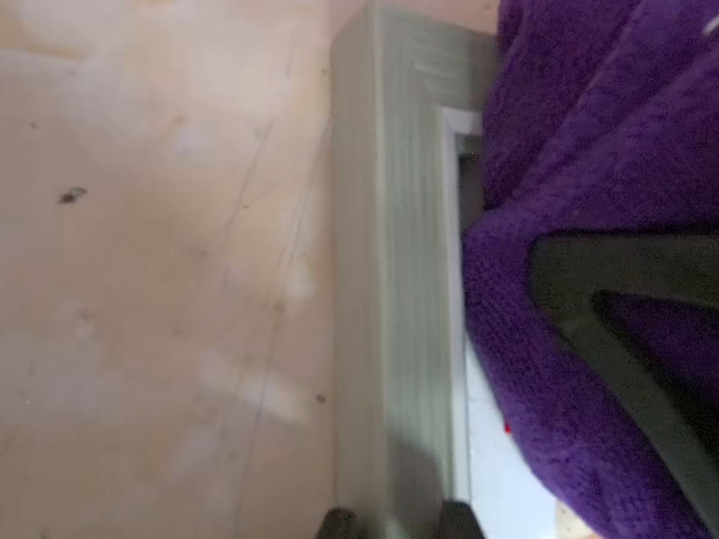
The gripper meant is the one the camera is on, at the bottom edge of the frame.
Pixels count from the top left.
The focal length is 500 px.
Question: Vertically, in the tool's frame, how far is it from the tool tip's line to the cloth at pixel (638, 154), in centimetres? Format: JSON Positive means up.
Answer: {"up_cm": 6.4}

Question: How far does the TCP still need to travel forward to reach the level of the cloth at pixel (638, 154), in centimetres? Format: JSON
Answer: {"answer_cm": 1.7}

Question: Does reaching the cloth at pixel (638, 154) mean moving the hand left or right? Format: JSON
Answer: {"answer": "right"}

